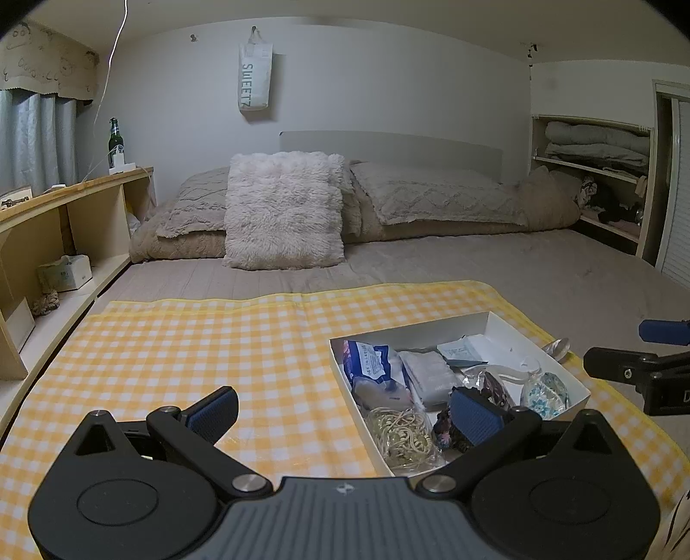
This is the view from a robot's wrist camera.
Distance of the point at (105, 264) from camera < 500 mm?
nope
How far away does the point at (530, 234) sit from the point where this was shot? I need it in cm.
123.0 cm from the camera.
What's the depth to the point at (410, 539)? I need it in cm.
Approximately 4.5 cm.
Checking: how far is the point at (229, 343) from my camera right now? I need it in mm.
Close to 573 mm.
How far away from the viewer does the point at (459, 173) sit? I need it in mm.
That's 1307 mm.
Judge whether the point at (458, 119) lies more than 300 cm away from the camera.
nope
